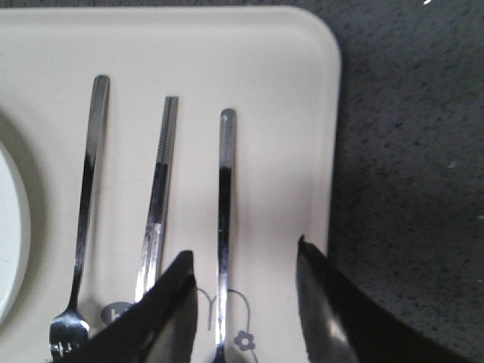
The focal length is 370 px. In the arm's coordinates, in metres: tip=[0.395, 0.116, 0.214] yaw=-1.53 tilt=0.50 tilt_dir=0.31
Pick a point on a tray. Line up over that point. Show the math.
Tray: at (265, 62)
Going straight down, the gripper lands at: (272, 248)
Offset right in the picture ≈ -0.001 m
Offset up in the picture ≈ 0.109 m
Picture right, in the arm's axes = (cos(yaw), sin(yaw)) = (cos(-1.53), sin(-1.53)) = (0.041, -0.999)
Picture up, in the arm's axes = (-sin(yaw), cos(yaw)) = (0.999, 0.041)
Move = offset right * picture right + offset up * picture up = -0.001 * (0.041, -0.999) + 0.109 * (0.999, 0.041) = (0.109, 0.005) m
New position = tip + move = (0.395, 0.116) + (0.109, 0.005) = (0.504, 0.121) m
Length of the move = sqrt(0.109^2 + 0.005^2) = 0.109 m
Lined up before the move (within 0.02 m)? 0.109 >= 0.02, so no
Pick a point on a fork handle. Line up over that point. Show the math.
Fork handle: at (98, 110)
Going straight down, the gripper lands at: (272, 248)
Offset right in the picture ≈ -0.104 m
Offset up in the picture ≈ 0.086 m
Picture right, in the arm's axes = (cos(yaw), sin(yaw)) = (cos(-1.53), sin(-1.53)) = (0.041, -0.999)
Picture up, in the arm's axes = (-sin(yaw), cos(yaw)) = (0.999, 0.041)
Move = offset right * picture right + offset up * picture up = -0.104 * (0.041, -0.999) + 0.086 * (0.999, 0.041) = (0.082, 0.107) m
New position = tip + move = (0.395, 0.116) + (0.082, 0.107) = (0.477, 0.223) m
Length of the move = sqrt(0.082^2 + 0.107^2) = 0.135 m
Lined up before the move (within 0.02 m)? 0.135 >= 0.02, so no
